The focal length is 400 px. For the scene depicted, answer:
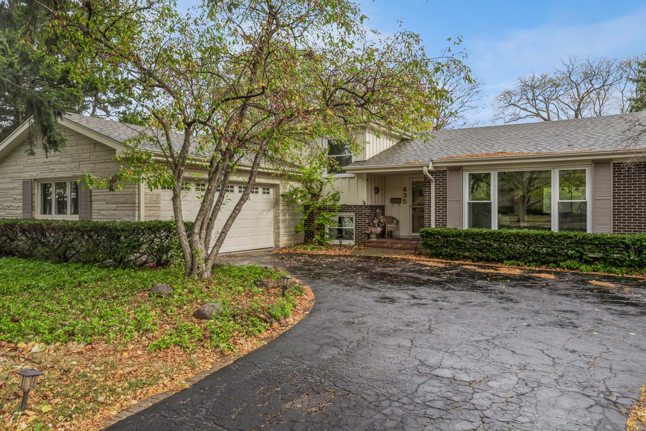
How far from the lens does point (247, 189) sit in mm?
7446

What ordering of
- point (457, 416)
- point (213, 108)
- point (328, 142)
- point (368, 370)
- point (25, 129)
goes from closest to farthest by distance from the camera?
1. point (457, 416)
2. point (368, 370)
3. point (213, 108)
4. point (25, 129)
5. point (328, 142)

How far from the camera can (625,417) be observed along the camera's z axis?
2980 millimetres

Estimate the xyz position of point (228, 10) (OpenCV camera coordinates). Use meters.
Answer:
(-1.61, -3.50, 6.76)

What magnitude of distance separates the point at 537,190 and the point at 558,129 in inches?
140

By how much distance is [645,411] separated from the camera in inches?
121

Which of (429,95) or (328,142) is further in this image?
(328,142)

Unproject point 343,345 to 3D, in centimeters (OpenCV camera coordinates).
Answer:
(23, 146, 449)

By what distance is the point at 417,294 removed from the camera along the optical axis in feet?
23.3

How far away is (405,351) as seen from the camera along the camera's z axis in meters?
4.31

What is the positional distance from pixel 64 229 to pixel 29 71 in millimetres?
3863

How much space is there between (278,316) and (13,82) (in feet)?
27.1

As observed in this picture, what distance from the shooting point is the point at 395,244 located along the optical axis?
13488mm

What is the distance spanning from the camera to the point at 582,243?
31.0 ft

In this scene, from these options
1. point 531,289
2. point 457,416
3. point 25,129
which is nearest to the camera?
point 457,416

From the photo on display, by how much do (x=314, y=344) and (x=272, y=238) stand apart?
995 centimetres

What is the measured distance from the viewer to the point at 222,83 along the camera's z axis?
743 centimetres

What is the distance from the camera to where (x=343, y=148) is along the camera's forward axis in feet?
49.3

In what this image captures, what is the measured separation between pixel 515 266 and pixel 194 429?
30.2ft

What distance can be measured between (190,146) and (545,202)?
10225mm

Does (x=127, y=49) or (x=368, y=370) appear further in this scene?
(x=127, y=49)

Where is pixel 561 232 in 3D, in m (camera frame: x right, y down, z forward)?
(5.82, 0.41, 9.76)

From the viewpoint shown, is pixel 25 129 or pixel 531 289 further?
pixel 25 129
